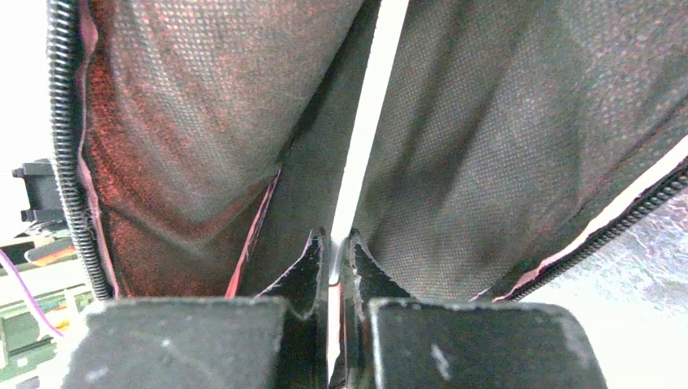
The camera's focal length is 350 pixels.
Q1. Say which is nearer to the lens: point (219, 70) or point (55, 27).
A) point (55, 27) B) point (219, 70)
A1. A

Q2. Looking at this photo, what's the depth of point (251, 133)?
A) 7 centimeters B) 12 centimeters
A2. B

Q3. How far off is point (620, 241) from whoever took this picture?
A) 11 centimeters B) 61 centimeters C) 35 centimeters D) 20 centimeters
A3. A

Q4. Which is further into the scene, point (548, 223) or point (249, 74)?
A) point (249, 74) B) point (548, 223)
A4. B

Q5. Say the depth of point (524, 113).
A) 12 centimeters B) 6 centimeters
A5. A

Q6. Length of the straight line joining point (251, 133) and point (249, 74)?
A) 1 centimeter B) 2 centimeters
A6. B

